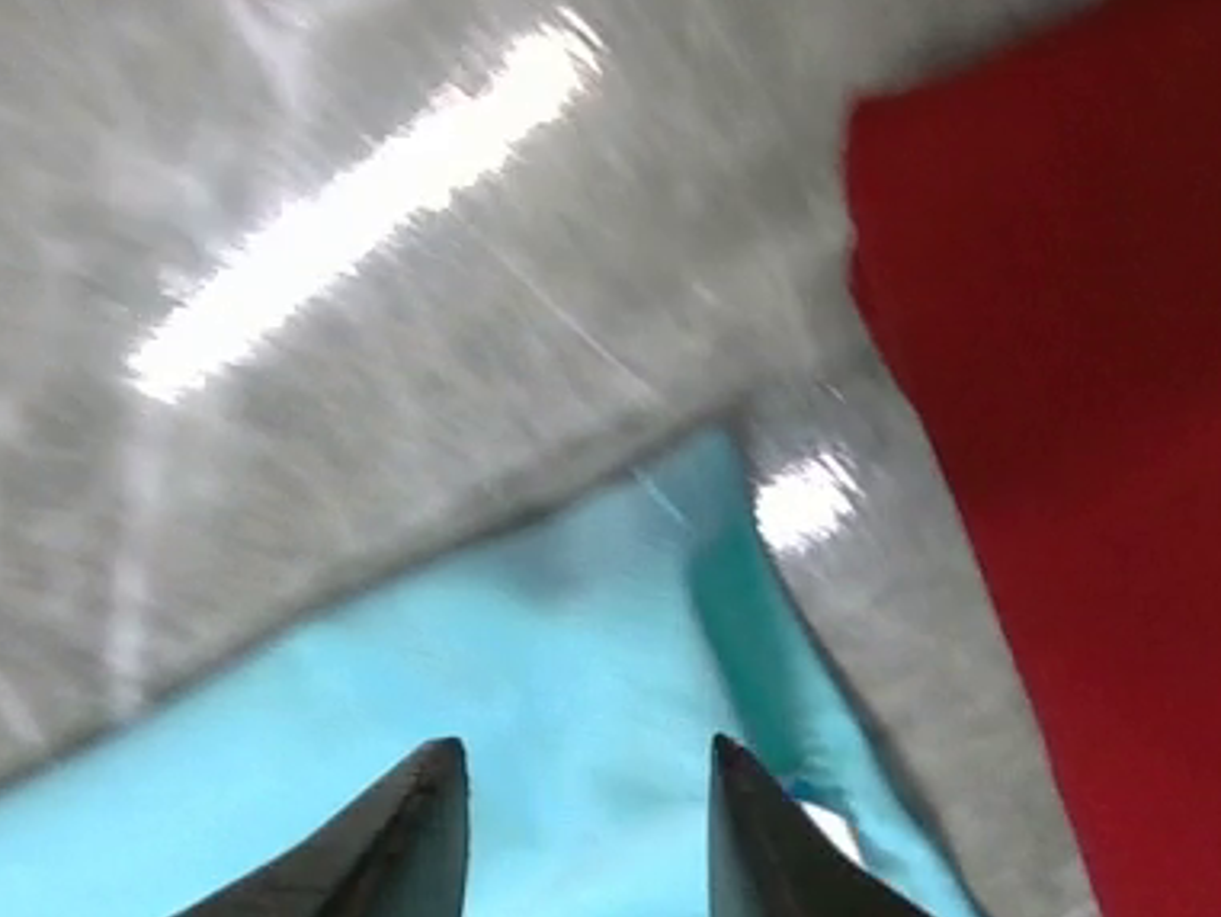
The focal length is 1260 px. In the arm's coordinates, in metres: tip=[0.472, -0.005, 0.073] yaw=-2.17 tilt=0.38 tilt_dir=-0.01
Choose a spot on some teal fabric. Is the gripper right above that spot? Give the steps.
Teal fabric: at (584, 646)
Where the gripper would land: (680, 534)
Offset right in the picture ≈ -0.016 m
Offset up in the picture ≈ -0.022 m
Picture right, in the arm's axes = (cos(yaw), sin(yaw)) = (cos(-2.17), sin(-2.17)) = (-0.564, -0.826)
Picture up, in the arm's axes = (-sin(yaw), cos(yaw)) = (0.826, -0.564)
Move = offset right × picture right + offset up × picture up = -0.016 × (-0.564, -0.826) + (-0.022) × (0.826, -0.564) = (-0.009, 0.026) m
Target = tip + move = (0.472, -0.005) + (-0.009, 0.026) = (0.463, 0.021) m
Length of the move = √((-0.009)² + 0.026²) = 0.028 m
Lined up (within 0.02 m)? 0.028 ≥ 0.02, so no
